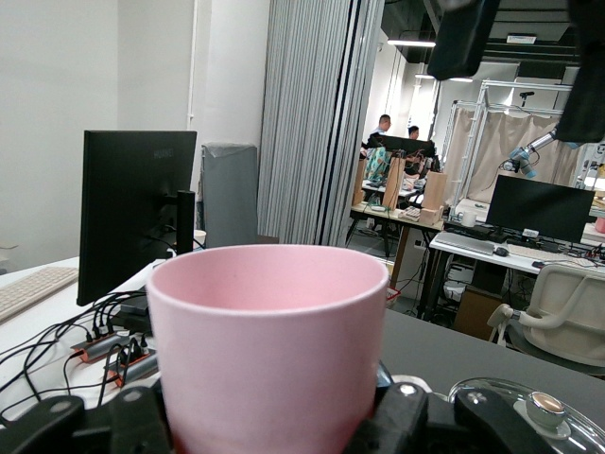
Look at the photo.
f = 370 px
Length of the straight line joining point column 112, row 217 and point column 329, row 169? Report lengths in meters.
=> Approximately 1.797 m.
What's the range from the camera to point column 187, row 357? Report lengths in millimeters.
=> Approximately 85 mm.
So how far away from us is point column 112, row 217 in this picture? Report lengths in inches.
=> Approximately 27.4 in.
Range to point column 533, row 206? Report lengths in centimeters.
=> Approximately 228.8 cm.
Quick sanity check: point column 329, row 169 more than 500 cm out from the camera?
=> Nope.
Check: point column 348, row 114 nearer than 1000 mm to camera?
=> Nope.
